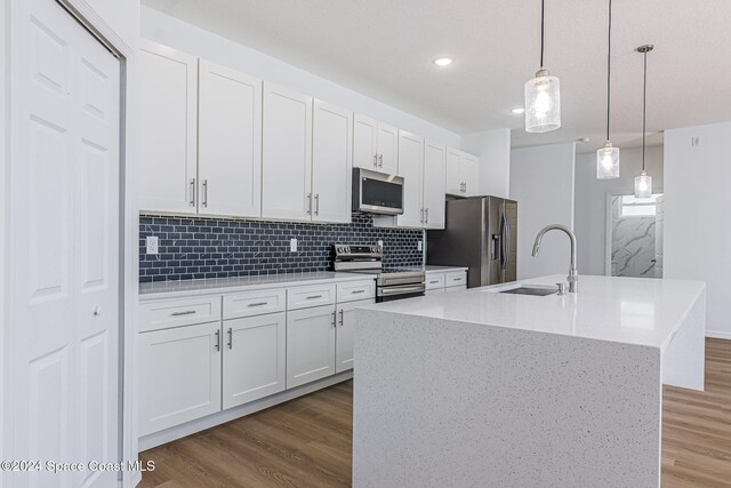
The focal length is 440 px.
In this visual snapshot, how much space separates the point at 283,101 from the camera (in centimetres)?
327

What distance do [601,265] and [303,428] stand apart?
605 cm

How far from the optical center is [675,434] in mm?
2623

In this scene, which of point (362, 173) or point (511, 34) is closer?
point (511, 34)

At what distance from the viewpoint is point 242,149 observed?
9.82 ft

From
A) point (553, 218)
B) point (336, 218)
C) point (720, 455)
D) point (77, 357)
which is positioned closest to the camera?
point (77, 357)

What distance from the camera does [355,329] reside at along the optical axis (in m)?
1.93

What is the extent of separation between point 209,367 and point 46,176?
4.96ft

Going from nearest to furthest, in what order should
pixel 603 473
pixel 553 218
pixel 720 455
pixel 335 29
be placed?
pixel 603 473 → pixel 720 455 → pixel 335 29 → pixel 553 218

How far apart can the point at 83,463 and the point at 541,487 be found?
5.46 ft

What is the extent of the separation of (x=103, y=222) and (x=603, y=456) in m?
2.00

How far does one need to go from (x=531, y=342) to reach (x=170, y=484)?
1.76 meters

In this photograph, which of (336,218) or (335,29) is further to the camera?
(336,218)

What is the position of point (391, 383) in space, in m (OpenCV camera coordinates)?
(0.11, 0.58, 1.82)

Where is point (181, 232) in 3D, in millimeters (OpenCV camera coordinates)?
(-1237, -77, 2938)

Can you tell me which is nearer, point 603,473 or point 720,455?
point 603,473

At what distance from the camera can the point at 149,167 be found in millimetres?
2492

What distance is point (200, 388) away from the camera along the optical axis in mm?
2533

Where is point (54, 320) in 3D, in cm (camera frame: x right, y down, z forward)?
(-102, 25, 144)

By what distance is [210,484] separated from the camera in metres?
2.05

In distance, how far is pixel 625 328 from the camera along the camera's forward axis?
1.50 m

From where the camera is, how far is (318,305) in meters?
3.25

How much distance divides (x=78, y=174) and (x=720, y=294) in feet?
21.6
